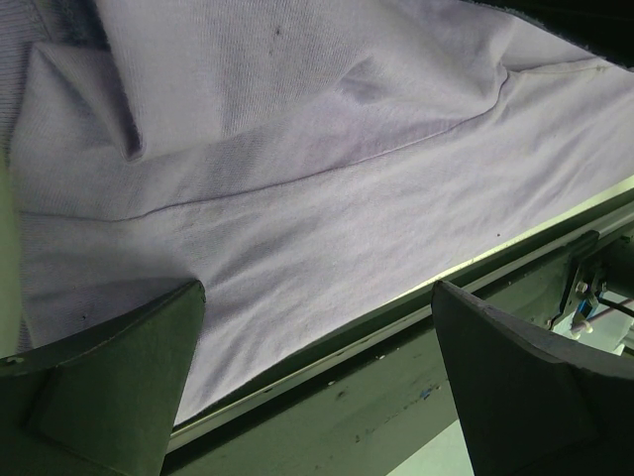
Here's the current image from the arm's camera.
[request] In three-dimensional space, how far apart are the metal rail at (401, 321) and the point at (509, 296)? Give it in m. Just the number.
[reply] 0.135
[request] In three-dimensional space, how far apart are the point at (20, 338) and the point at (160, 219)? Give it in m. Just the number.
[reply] 0.054
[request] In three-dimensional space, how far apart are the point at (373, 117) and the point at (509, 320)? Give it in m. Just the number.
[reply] 0.101
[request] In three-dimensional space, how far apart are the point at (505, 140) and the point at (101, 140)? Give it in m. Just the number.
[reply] 0.213
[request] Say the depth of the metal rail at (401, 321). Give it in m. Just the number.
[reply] 0.247
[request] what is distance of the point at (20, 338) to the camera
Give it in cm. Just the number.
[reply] 11.6
